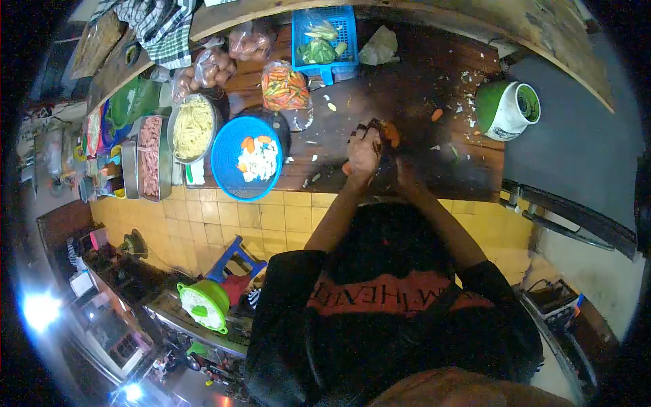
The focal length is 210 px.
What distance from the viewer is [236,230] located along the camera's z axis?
153.6cm

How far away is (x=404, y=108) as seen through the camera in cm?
52.8

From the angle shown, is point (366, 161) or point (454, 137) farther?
point (454, 137)

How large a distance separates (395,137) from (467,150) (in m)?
0.250

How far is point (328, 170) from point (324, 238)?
264mm

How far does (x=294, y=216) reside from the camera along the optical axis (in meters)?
1.466

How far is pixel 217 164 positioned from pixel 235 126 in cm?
12.0

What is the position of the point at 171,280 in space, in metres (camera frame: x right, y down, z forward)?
(-1.374, 0.647, 1.307)

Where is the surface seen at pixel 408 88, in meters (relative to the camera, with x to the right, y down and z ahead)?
(0.223, -0.338, 0.516)

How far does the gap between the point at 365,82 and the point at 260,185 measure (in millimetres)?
441

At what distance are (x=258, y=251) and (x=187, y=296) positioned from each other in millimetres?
690

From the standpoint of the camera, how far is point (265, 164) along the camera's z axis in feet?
2.001

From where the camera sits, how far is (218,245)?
5.199 feet

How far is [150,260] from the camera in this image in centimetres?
176.2

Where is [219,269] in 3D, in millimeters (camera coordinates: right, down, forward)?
(-795, 457, 1267)

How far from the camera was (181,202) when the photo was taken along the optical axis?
1.553m

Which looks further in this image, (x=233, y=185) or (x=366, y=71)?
(x=233, y=185)

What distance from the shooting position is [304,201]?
1.435 m

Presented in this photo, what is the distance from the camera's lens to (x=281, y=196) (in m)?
1.465

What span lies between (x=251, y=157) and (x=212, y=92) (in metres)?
0.292
